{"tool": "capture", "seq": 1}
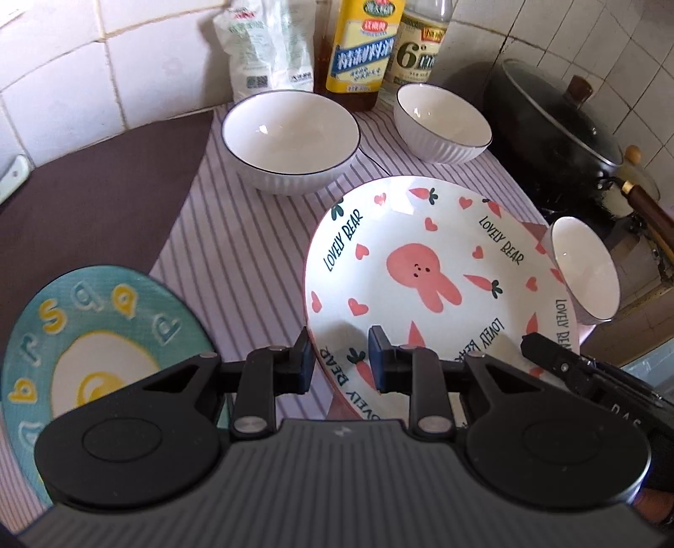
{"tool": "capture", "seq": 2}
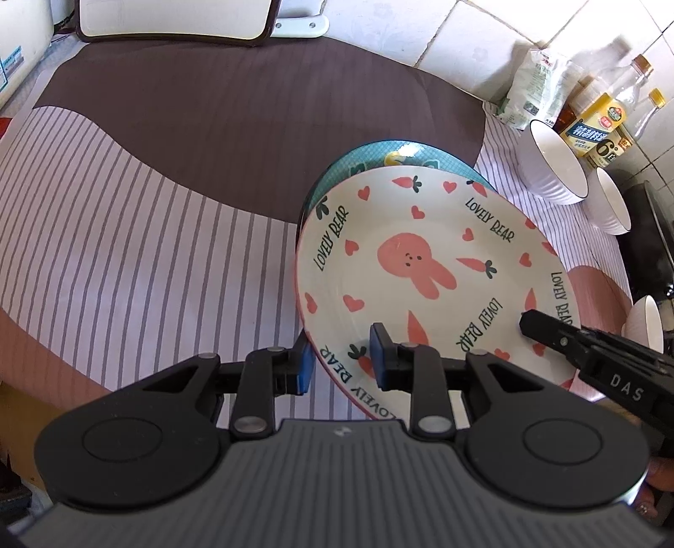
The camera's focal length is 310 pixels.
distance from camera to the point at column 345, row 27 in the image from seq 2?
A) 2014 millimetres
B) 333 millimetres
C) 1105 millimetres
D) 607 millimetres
B
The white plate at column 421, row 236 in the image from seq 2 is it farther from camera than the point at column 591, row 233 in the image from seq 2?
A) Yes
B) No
B
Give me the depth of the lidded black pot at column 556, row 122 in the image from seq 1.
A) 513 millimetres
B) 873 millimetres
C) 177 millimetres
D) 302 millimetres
D
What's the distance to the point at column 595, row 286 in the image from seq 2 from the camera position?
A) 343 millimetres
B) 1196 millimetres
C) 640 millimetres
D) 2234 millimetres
A
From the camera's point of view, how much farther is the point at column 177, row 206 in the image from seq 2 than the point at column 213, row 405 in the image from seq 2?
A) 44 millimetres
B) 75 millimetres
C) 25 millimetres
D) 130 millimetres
D
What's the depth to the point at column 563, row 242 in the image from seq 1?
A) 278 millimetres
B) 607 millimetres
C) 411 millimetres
A
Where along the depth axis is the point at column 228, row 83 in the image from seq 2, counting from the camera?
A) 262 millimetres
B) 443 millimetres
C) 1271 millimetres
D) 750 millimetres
A
